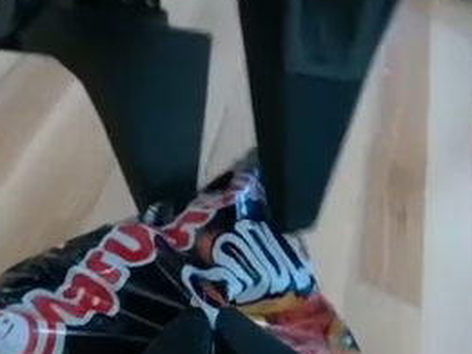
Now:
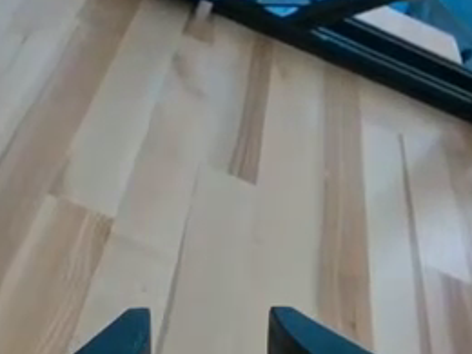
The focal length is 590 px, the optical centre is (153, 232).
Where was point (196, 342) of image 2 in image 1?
hidden
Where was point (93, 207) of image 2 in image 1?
hidden
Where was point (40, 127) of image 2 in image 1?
hidden
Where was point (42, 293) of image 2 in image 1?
[71, 156]
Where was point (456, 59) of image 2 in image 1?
out of view
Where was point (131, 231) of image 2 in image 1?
hidden
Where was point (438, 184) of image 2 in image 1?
out of view
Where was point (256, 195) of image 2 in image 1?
hidden
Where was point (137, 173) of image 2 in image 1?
hidden
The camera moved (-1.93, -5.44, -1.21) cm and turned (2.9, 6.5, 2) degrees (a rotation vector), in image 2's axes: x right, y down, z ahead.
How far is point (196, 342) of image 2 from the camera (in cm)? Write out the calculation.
In image 1: hidden, so can't triangulate
Depth by eye ≈ 32.6 cm
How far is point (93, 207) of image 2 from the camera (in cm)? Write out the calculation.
In image 1: hidden, so can't triangulate
Depth by eye ≈ 36.1 cm
